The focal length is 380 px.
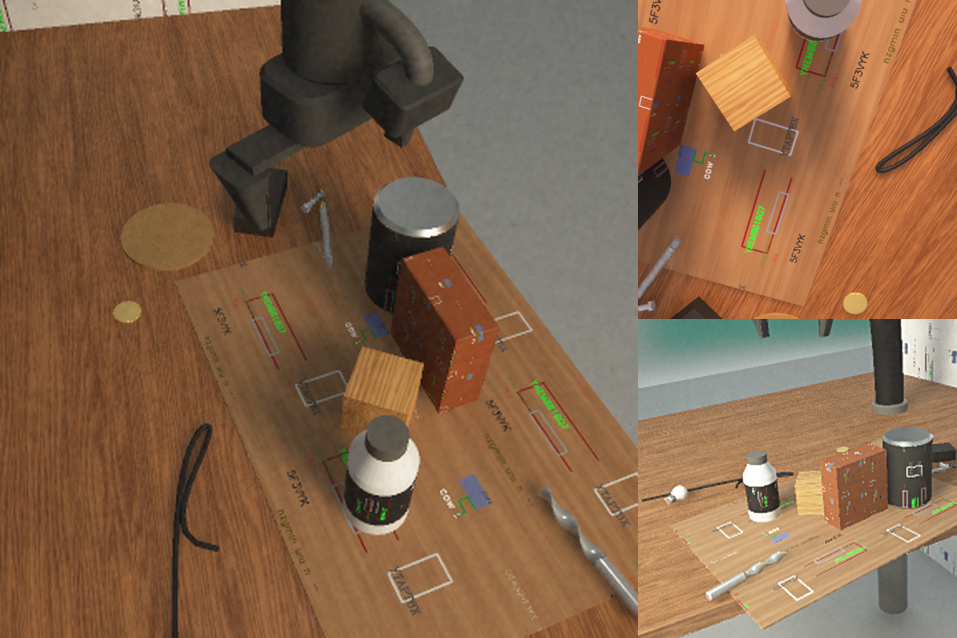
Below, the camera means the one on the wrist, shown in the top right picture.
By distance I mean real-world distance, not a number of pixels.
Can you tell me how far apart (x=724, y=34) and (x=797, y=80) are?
0.074 m

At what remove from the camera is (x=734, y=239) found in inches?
14.76

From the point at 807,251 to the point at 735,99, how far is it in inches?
6.96

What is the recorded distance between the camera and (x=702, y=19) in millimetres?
321

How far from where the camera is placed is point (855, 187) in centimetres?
36.3

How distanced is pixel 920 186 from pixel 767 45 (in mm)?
195

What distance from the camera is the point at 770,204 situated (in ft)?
1.198

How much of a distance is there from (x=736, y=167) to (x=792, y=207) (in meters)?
0.066

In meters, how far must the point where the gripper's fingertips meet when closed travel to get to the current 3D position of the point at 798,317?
0.340

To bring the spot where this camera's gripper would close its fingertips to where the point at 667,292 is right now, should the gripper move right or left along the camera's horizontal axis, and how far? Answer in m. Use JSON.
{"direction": "left", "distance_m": 0.137}

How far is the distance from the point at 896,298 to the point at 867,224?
0.300 ft

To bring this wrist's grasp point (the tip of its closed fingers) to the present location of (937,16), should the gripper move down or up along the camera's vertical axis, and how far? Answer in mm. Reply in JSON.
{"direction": "up", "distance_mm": 152}

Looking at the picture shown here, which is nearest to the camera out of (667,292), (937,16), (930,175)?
(937,16)

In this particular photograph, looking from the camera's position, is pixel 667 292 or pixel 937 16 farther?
pixel 667 292

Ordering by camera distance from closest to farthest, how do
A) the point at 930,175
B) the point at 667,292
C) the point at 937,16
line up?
1. the point at 937,16
2. the point at 930,175
3. the point at 667,292

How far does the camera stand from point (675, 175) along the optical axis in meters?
0.357

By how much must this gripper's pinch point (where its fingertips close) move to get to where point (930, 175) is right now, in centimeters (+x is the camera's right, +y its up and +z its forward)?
(12.8, 1.4, 26.9)

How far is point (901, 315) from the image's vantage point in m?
0.402

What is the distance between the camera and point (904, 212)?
370 mm

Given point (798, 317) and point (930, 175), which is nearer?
point (930, 175)

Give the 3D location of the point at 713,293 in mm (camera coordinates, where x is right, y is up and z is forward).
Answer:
(-88, -141, 394)

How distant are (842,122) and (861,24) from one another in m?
0.086

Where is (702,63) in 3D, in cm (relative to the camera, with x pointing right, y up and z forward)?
(-8.3, 8.5, 33.0)

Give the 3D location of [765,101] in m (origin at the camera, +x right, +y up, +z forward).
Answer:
(-0.025, 0.044, 0.287)

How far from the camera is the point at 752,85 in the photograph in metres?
0.284

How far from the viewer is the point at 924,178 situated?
0.362m
